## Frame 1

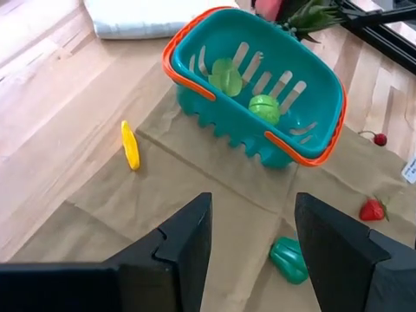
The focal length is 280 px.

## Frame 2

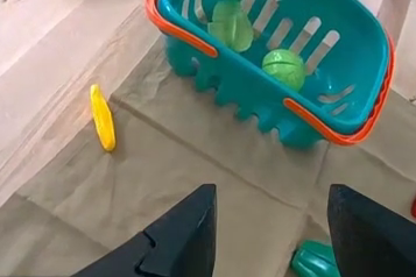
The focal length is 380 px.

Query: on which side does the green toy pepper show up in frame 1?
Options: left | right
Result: right
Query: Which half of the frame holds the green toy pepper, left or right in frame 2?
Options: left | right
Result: right
